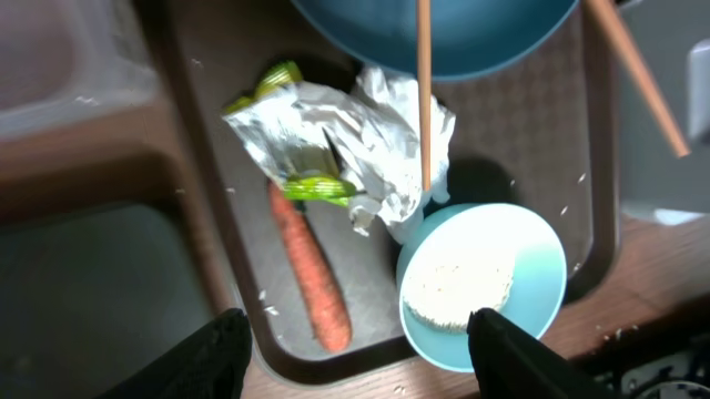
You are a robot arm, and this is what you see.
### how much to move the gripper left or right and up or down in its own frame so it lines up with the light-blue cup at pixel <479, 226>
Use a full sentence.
Aligning the claw with the light-blue cup at pixel <479, 226> in the gripper frame takes 87 millimetres right and 57 millimetres down.

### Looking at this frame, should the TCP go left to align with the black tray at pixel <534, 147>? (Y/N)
N

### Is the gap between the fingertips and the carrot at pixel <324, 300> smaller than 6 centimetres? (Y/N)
N

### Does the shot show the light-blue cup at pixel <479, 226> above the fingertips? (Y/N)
Y.

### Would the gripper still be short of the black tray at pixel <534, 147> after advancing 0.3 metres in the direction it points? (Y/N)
N

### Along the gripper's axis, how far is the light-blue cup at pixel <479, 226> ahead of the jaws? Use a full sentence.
The remaining forward travel before the fingers are even with the light-blue cup at pixel <479, 226> is 150 millimetres.

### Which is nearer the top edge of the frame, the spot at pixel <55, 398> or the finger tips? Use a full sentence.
The finger tips are nearer the top of the frame than the spot at pixel <55, 398>.

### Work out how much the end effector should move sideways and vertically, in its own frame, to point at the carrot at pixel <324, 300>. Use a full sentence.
The sideways and vertical offset from the gripper's axis to the carrot at pixel <324, 300> is 22 millimetres left and 94 millimetres down.

